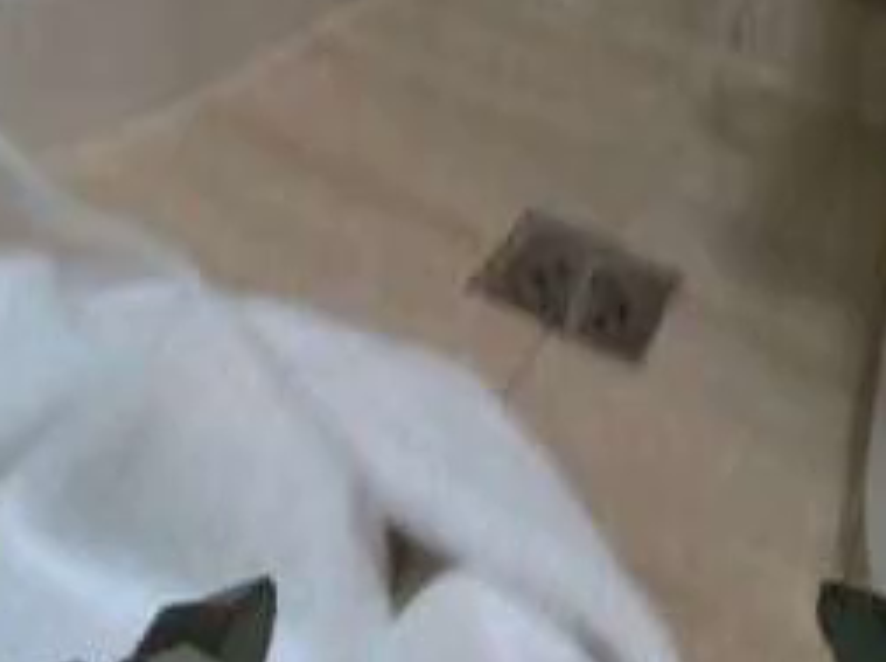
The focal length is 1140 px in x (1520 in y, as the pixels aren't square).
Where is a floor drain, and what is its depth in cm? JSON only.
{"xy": [555, 271], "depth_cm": 68.3}
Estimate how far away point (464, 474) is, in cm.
35.6
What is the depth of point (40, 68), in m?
0.641
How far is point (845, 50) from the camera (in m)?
0.923
